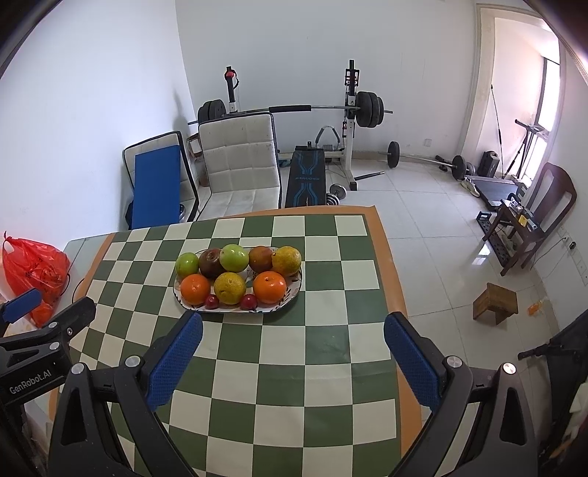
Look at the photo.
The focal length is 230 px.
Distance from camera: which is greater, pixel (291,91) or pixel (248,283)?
pixel (291,91)
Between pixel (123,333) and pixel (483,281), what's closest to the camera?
pixel (123,333)
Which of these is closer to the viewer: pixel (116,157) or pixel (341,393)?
pixel (341,393)
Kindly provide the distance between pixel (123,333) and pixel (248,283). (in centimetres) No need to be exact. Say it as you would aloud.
thirty-three centimetres
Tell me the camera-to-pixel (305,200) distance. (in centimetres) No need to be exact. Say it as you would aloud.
one hundred fifty-eight centimetres
